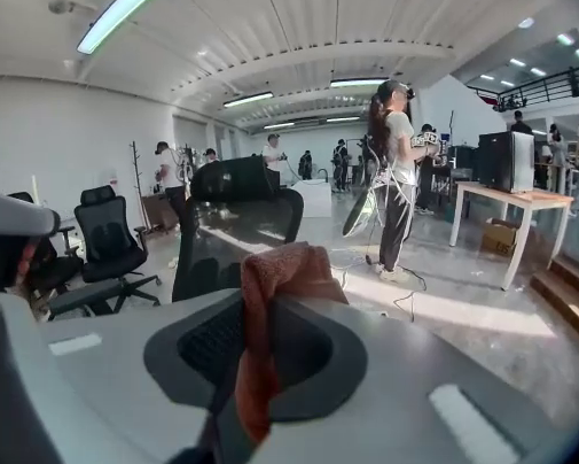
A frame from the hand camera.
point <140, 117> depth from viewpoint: 2.12 metres
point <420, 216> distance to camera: 2.88 metres
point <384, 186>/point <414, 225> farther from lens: Point <414, 225>
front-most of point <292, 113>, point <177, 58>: Point <177, 58>
